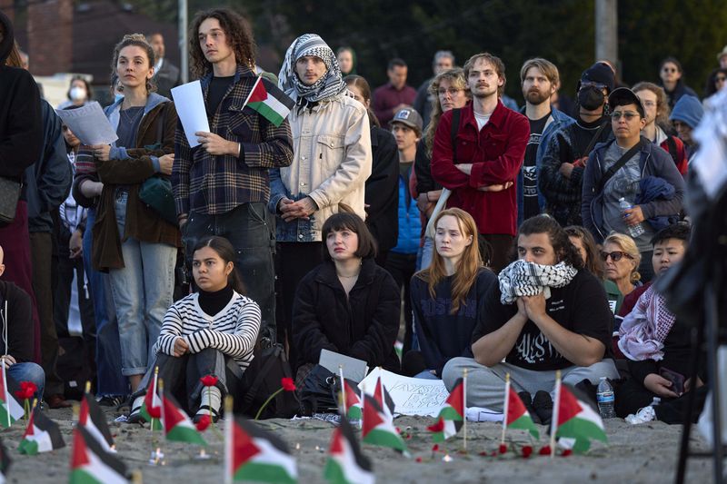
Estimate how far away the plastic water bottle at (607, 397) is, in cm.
1446.9
